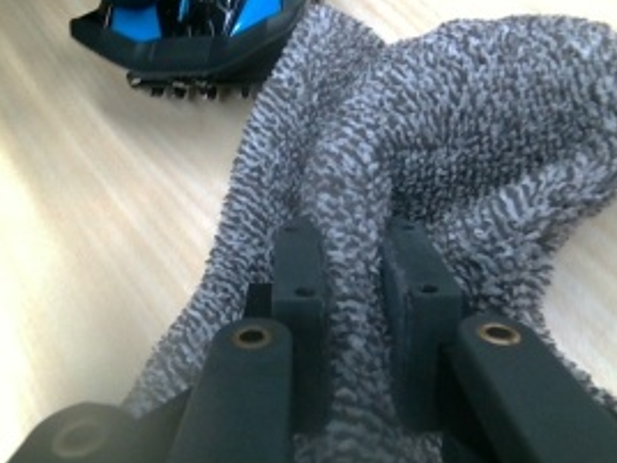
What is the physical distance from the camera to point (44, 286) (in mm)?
149

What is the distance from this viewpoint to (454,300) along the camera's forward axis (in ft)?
0.215

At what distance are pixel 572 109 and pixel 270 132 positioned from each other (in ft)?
0.173

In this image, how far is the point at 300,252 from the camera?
0.076 metres

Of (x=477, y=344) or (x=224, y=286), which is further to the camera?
(x=224, y=286)

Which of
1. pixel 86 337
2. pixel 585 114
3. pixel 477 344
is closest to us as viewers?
pixel 477 344

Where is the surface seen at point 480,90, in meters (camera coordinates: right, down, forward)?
(0.029, -0.024, 0.085)

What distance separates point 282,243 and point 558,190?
0.153 ft

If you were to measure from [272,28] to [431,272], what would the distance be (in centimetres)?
8.9

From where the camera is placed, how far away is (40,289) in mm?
149

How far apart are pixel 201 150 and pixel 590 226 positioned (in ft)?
0.378

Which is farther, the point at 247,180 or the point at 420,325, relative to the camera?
the point at 247,180

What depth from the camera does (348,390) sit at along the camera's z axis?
7.1cm

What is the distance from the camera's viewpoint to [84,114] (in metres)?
0.171

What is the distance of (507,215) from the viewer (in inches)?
3.28

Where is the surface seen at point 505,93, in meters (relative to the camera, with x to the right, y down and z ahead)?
(0.033, -0.023, 0.085)

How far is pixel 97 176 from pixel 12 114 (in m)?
0.047

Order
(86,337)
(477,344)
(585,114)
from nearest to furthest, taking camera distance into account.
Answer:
(477,344) → (585,114) → (86,337)

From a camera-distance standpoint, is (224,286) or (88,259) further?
(88,259)

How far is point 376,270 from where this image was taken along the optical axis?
78 mm

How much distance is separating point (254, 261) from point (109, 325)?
75 millimetres

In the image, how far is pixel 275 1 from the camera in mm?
139

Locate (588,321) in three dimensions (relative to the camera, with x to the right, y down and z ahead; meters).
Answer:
(0.070, 0.023, 0.126)
